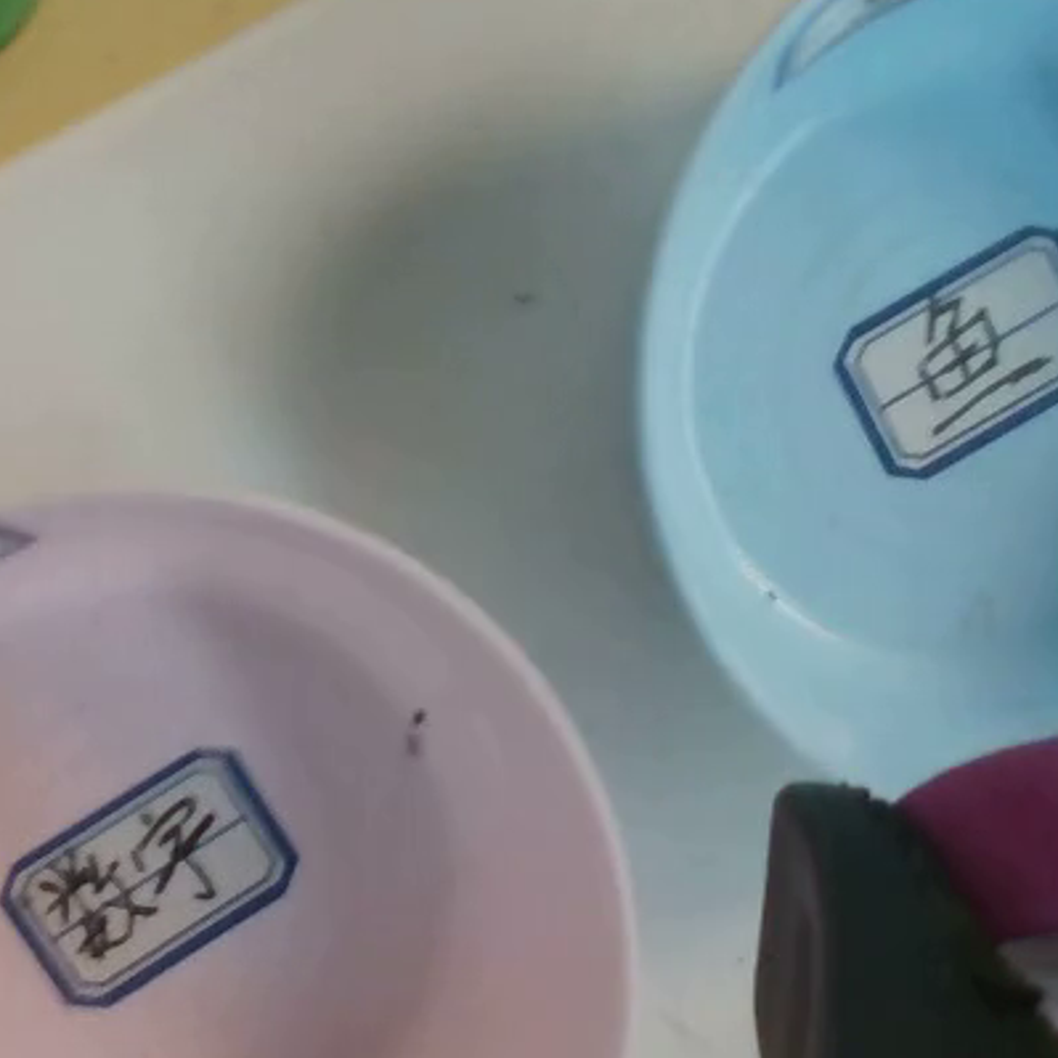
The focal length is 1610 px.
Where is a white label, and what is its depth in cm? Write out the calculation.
Pixel: (998, 340)
Edge pixels: (934, 283), (1016, 425)
Size in pixels = √((1016 - 934)² + (425 - 283)²) = 164 px
Physical size ≈ 2.4 cm
Depth = focal length × physical size / size in pixels = 1610 × 2.4 / 164 = 23.6 cm
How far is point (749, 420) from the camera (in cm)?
23.0
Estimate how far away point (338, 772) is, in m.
0.230
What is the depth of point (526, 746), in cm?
20.6
